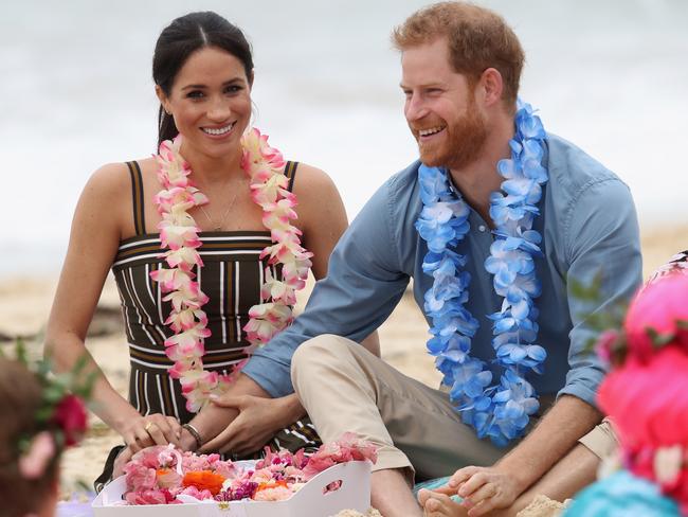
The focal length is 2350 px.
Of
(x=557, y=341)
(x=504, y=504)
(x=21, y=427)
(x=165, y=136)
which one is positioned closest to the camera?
(x=21, y=427)

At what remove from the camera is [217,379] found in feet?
25.6

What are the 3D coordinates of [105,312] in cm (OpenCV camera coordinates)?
(-212, 48, 2091)

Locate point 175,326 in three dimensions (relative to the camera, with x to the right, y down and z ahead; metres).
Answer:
(-0.56, 0.23, 7.75)

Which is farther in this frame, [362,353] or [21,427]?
[362,353]

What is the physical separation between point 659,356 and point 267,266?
5.32m

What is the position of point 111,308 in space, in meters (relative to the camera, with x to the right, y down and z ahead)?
(-2.08, 0.45, 21.03)

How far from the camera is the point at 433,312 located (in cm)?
720

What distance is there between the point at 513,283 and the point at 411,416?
55 cm

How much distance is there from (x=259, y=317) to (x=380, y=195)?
2.03ft

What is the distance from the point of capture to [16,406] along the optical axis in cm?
280

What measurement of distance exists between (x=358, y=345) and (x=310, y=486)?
4.22 feet

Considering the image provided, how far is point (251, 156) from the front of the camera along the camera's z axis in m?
8.27

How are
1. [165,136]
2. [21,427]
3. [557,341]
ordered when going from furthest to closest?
[165,136]
[557,341]
[21,427]

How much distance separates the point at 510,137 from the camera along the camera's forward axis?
23.6 ft

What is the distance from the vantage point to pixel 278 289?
7809mm

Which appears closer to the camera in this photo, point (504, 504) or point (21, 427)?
point (21, 427)

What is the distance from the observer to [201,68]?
7.83 metres

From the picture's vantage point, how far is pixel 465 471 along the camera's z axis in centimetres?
595

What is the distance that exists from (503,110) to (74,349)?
168 centimetres

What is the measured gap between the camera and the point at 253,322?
7855mm

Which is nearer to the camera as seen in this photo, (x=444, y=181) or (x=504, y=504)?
(x=504, y=504)

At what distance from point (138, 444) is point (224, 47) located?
1.47m
